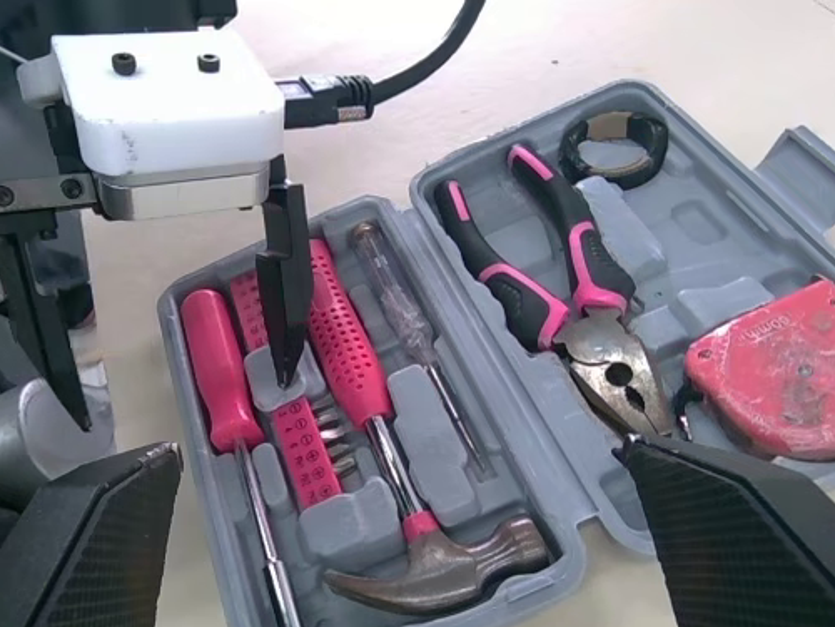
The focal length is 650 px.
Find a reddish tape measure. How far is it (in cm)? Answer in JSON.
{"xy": [784, 372], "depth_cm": 20.8}
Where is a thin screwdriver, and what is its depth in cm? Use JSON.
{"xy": [206, 316], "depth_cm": 28.9}
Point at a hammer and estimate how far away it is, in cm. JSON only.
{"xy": [450, 576], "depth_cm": 20.8}
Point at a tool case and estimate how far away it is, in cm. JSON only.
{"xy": [740, 229], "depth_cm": 24.6}
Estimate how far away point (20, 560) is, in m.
0.064
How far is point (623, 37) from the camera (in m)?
0.331
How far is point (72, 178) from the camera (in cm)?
17.7
